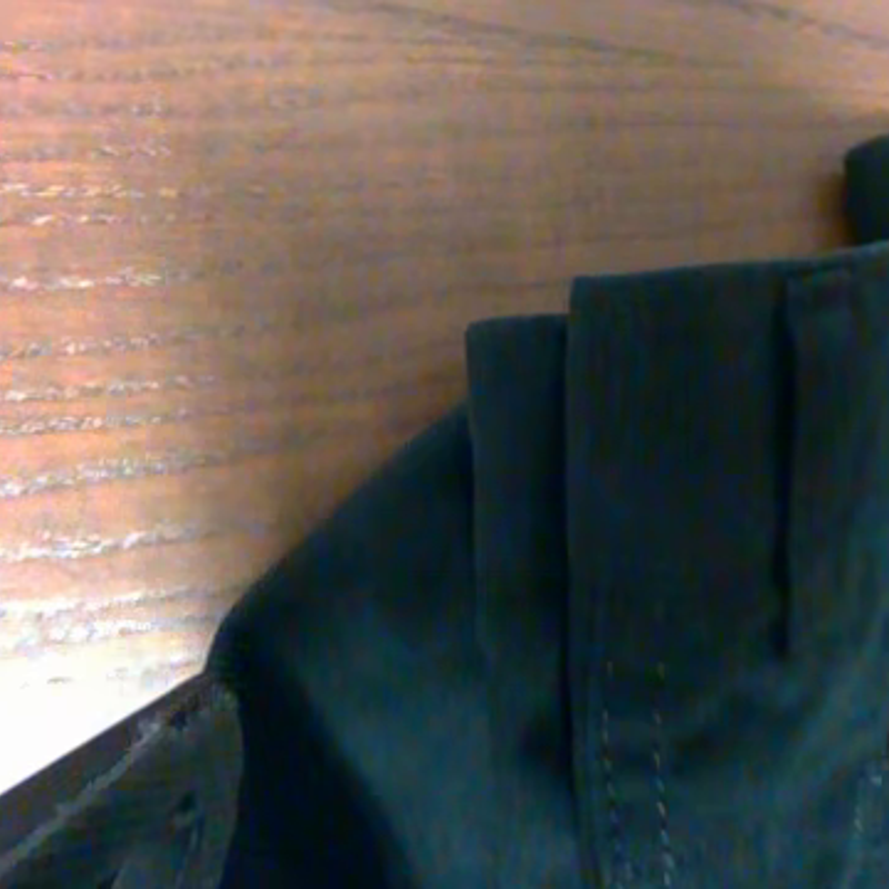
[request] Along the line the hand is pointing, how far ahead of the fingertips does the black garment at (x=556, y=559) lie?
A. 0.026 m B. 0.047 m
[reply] A.
